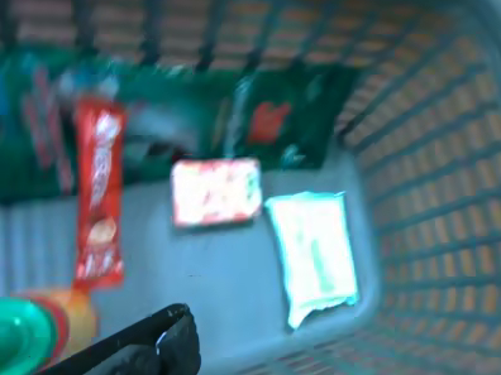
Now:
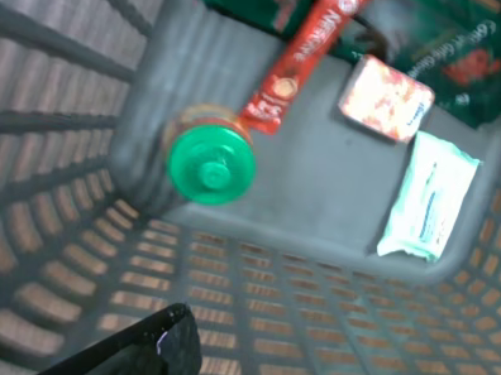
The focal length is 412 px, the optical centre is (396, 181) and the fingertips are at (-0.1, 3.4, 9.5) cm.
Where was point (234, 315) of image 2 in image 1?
out of view
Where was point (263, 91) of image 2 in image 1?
[84, 247]
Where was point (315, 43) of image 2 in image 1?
[103, 179]
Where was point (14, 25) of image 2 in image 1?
out of view
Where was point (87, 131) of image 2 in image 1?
out of view
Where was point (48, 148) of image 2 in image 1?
out of view
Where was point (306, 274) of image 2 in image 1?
out of view
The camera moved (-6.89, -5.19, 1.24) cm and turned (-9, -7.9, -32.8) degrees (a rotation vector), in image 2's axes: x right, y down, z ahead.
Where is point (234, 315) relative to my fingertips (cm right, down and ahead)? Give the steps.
Match in image 1: out of view, so can't triangulate
Depth by eye ≈ 23.7 cm
Right of the camera = (x - centre x) · depth / focal length = (234 - 396) · 23.7 / 412 = -9.3 cm
Down from the camera = (y - centre y) · depth / focal length = (315 - 181) · 23.7 / 412 = 7.7 cm
From the fingertips = (right, down, depth) - fingertips = (-9.3, 7.7, 23.7) - (-0.1, 3.4, 9.5) = (-9.2, 4.3, 14.2) cm
Would closing now pinch that exact spot? no
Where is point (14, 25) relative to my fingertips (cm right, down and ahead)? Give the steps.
Match in image 1: out of view, so can't triangulate
Depth by eye ≈ 13.8 cm
Right of the camera = (x - centre x) · depth / focal length = (14 - 396) · 13.8 / 412 = -12.8 cm
Down from the camera = (y - centre y) · depth / focal length = (25 - 181) · 13.8 / 412 = -5.2 cm
From the fingertips = (right, down, depth) - fingertips = (-12.8, -5.2, 13.8) - (-0.1, 3.4, 9.5) = (-12.7, -8.6, 4.3) cm
Would closing now pinch that exact spot? no
